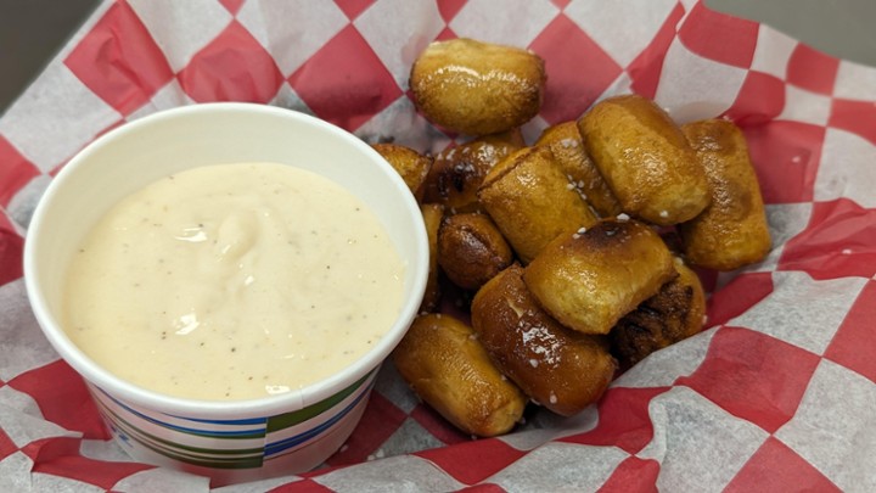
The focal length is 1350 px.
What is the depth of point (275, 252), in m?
0.33
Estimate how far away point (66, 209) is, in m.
0.33
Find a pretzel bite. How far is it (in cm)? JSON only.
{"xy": [599, 274], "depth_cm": 31.9}
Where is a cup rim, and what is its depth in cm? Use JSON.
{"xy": [224, 405], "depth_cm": 30.0}
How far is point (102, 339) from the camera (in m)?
0.31
